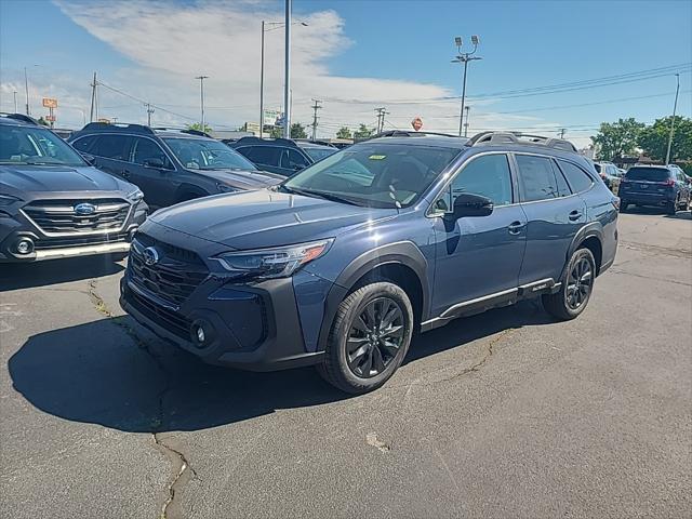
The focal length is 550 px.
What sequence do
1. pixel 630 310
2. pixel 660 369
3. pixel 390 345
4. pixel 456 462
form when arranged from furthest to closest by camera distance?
pixel 630 310
pixel 660 369
pixel 390 345
pixel 456 462

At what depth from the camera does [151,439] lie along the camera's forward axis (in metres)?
3.09

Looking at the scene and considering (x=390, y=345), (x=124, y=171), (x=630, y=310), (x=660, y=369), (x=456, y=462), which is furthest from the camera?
(x=124, y=171)

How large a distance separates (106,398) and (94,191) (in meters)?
3.17

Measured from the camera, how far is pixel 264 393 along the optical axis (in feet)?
12.3

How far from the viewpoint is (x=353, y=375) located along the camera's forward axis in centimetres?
365

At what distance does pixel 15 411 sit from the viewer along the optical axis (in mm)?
3285

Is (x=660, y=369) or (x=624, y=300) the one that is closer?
(x=660, y=369)

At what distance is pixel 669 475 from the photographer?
312 centimetres

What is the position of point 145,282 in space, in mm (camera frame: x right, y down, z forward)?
(-1365, 158, 3756)

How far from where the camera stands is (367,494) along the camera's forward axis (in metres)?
2.73

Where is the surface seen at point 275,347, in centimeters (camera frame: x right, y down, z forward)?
(-42, 52, 325)

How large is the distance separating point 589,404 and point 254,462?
242 centimetres

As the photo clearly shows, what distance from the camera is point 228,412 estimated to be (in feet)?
11.3

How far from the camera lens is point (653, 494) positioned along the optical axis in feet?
9.61

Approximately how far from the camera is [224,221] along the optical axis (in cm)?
365

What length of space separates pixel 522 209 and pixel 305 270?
2.48 m

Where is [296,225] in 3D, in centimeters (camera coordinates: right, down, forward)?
(-32, -22, 354)

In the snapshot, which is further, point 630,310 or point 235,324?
point 630,310

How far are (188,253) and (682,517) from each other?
304 cm

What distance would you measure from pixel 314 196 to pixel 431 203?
98 centimetres

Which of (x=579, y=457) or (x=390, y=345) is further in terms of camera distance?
(x=390, y=345)

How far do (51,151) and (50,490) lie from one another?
5607mm
